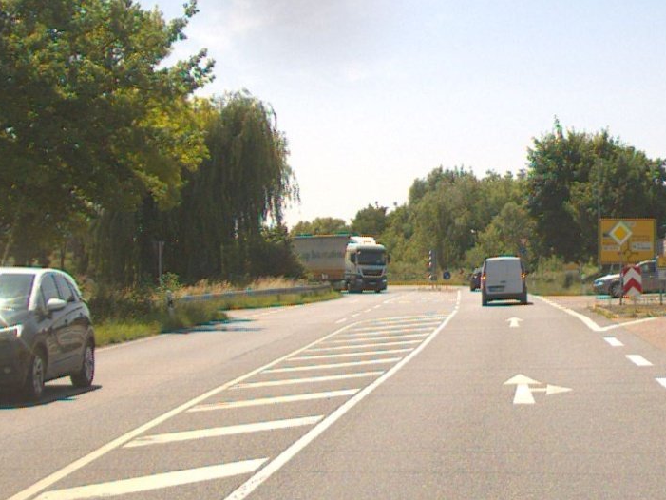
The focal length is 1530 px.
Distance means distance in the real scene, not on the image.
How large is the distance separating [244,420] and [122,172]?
110 ft

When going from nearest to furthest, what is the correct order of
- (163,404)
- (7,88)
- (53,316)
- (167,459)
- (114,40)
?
(167,459), (163,404), (53,316), (7,88), (114,40)

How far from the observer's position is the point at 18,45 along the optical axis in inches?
1648

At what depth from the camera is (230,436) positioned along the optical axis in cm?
1445

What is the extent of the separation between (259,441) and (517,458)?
2606 millimetres

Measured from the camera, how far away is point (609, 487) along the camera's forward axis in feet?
35.0

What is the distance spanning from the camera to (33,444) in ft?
46.3

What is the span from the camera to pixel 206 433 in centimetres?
1456

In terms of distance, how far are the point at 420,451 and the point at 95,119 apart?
1298 inches

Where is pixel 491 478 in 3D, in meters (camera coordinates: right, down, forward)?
(1.16, 1.60, 11.25)

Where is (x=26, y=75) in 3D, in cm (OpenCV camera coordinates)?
(-806, -442, 4267)

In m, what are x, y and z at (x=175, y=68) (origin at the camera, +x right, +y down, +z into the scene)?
(-4.62, -5.15, 47.07)

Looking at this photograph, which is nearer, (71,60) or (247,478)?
(247,478)

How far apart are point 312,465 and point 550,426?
3279mm

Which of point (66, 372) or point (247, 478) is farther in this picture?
point (66, 372)

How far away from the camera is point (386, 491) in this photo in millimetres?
10685

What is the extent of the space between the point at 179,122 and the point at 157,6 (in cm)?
380

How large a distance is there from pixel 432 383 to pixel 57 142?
80.9 ft

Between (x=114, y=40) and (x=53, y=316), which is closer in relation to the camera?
(x=53, y=316)

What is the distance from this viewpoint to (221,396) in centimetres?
1912

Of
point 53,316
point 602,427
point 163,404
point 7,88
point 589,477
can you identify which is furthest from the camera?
point 7,88

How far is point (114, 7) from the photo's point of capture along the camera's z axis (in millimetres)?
47386

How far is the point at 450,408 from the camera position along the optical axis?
16672 millimetres
